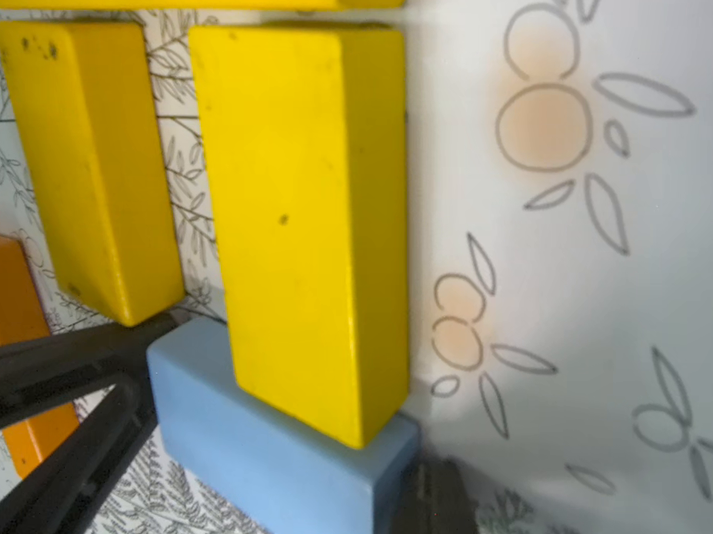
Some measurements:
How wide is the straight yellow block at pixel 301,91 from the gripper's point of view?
It's about 3.1 centimetres across.
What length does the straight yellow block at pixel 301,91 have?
close to 6.0 centimetres
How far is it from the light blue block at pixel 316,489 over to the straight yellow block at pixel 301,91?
Roughly 6.3 centimetres in a straight line.
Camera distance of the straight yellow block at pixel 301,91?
Estimated at 6.8 centimetres.
